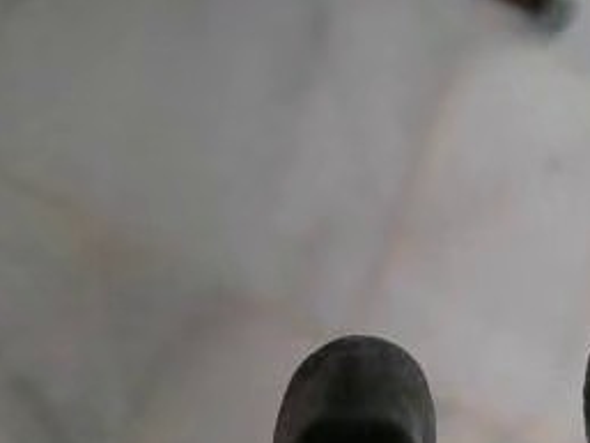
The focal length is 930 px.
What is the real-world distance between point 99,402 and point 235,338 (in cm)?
10.6

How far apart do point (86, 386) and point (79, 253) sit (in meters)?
0.097

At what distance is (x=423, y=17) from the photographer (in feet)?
2.276

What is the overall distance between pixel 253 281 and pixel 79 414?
155 millimetres

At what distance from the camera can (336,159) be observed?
2.221ft

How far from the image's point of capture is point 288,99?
2.271ft

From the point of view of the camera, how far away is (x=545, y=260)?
2.112 ft

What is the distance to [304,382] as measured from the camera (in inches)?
3.59

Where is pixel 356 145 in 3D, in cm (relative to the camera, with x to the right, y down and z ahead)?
(4.6, -5.4, 67.7)

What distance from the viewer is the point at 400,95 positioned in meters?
0.682

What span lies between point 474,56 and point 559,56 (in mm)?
62

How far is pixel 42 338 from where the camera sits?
2.206ft

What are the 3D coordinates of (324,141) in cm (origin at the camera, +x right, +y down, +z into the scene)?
(2.3, -5.7, 68.1)

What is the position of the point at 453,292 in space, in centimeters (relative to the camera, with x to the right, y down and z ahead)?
(11.2, 5.1, 64.6)

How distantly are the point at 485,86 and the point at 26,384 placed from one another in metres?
0.394

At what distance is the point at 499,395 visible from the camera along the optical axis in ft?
2.058

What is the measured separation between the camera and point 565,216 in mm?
648

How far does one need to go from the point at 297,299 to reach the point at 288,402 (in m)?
0.570
